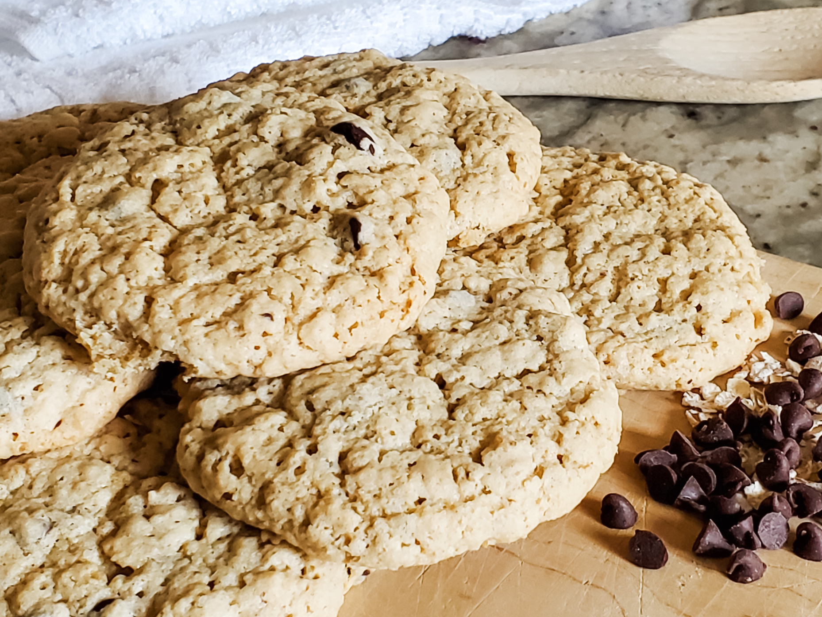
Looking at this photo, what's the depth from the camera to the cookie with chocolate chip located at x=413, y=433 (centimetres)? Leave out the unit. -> 29
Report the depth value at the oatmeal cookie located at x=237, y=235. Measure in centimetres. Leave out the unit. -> 30
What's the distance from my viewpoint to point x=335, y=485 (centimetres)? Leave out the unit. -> 28
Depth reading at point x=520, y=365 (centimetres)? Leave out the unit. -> 31
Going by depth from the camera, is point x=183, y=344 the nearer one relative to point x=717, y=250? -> yes
